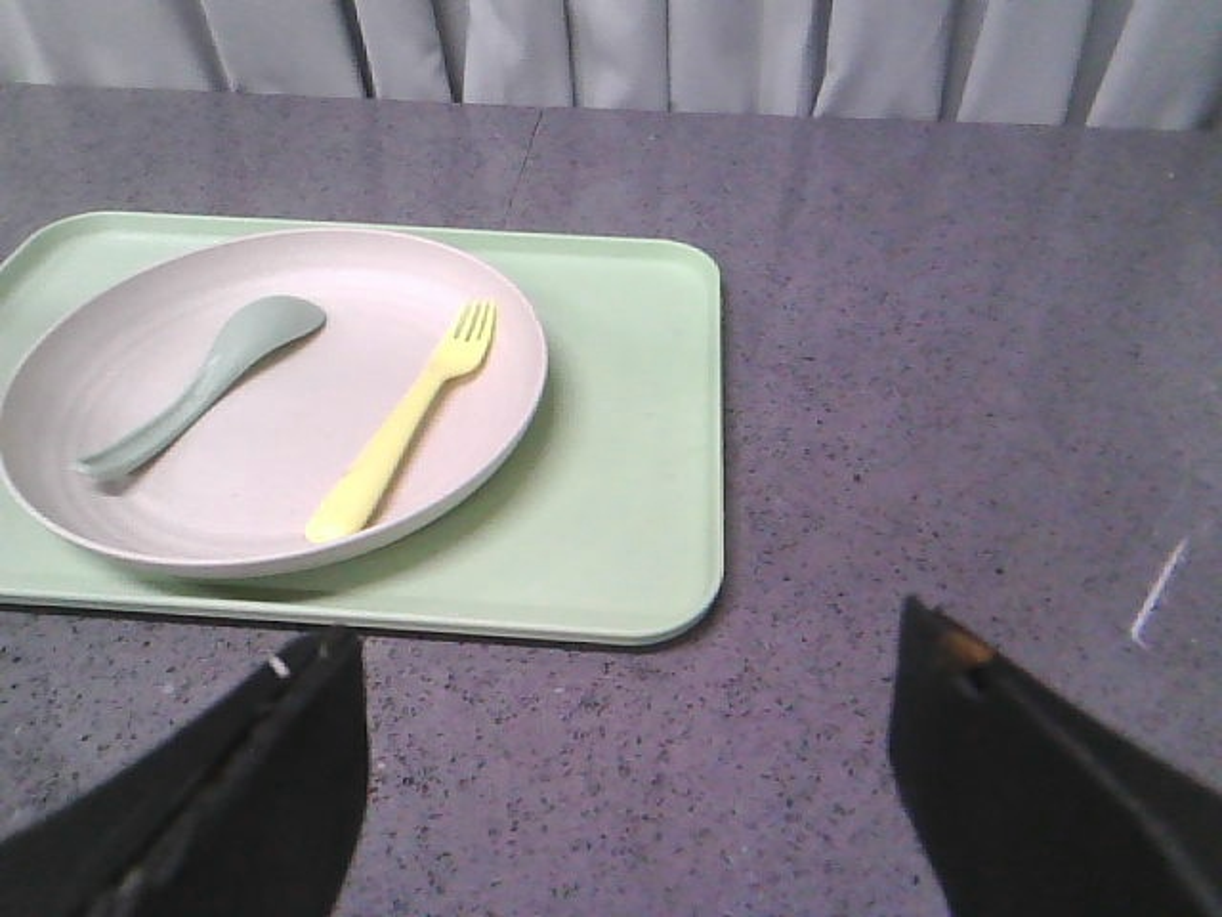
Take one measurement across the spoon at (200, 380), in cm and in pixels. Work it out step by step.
True size ≈ 13.2 cm
Edges: (82, 473), (301, 301)
Apparent size = √((301 − 82)² + (473 − 301)²) = 278 px
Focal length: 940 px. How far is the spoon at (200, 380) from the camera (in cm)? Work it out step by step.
Distance = focal length × true size / apparent size = 940 × 13.2 / 278 = 44.6 cm
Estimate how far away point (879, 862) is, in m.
0.28
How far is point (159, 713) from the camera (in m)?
0.32
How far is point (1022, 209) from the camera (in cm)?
57.7
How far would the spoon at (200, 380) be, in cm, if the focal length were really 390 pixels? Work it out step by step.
Distance = focal length × true size / apparent size = 390 × 13.2 / 278 = 18.5 cm
